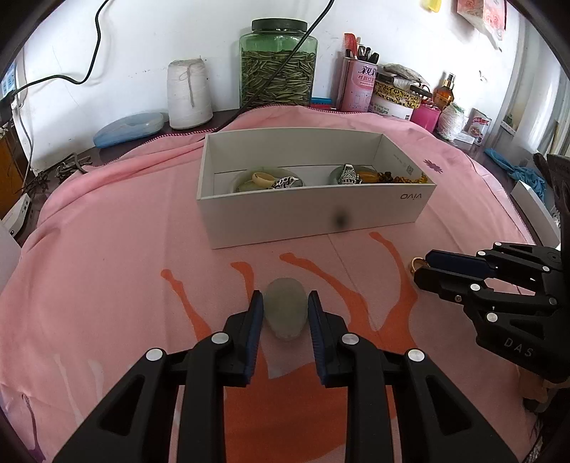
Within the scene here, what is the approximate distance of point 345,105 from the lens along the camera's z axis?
34.3 cm

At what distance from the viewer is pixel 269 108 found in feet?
0.86

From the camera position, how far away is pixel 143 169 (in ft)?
0.66

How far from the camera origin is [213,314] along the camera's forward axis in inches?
4.77

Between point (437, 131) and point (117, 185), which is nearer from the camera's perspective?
point (117, 185)

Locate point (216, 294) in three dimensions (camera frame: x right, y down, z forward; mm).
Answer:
(-43, 32, 129)

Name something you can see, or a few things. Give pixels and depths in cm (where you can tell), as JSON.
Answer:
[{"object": "pale green jade stone", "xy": [285, 313], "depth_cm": 12.3}, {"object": "pink cloth", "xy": [107, 249], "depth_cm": 13.9}, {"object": "blue oval case", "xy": [128, 128], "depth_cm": 26.2}, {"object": "tall green glass jar", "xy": [276, 62]}, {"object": "open white box", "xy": [314, 221], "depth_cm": 15.0}, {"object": "pink tin", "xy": [356, 86], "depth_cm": 30.4}]

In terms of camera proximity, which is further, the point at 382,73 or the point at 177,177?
the point at 382,73

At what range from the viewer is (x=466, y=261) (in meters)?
0.12

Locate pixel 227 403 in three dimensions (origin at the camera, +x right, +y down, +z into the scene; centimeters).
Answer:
(-3.0, 8.4, 8.9)

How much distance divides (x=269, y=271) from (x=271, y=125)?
0.22 m

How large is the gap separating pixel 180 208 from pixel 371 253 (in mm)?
160

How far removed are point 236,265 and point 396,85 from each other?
1.407 feet

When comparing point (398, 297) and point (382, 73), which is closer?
point (398, 297)

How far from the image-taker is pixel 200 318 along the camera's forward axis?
0.12m

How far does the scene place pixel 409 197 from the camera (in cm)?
15.2

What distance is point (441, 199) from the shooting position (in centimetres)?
21.2

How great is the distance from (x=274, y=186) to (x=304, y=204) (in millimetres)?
43
